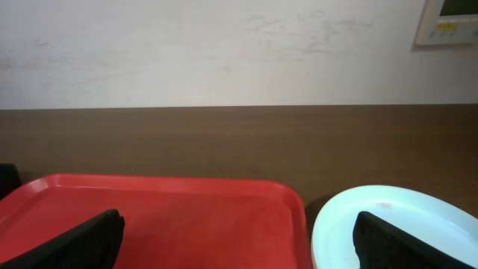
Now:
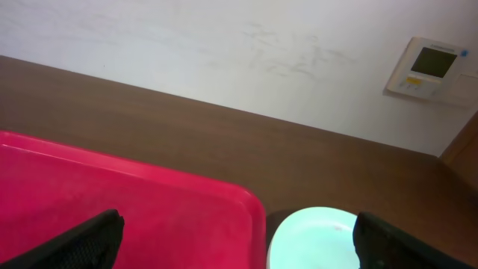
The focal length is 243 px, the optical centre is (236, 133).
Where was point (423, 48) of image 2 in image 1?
out of view
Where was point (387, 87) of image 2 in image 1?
[416, 42]
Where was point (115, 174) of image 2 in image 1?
[153, 192]
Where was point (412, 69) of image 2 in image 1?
[441, 14]
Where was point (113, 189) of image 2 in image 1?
[153, 206]
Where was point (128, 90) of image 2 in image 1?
[154, 112]
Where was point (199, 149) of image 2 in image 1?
[227, 153]
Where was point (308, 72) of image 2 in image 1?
[323, 50]
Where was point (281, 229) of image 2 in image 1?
[322, 216]
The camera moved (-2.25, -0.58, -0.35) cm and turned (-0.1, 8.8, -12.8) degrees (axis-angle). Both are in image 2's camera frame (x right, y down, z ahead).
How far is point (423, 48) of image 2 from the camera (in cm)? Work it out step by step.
In image 1: out of view, so can't triangulate
Estimated depth ≈ 53.0 cm
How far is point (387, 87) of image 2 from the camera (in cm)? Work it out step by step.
In image 1: (416, 42)
Lens distortion: small
Without the rotation = (416, 42) rotated by (0.1, -8.8, 12.8) degrees = (378, 85)
Parallax in x = 378 − 387 = -9 px, too small to triangulate
Estimated depth ≈ 57.7 cm
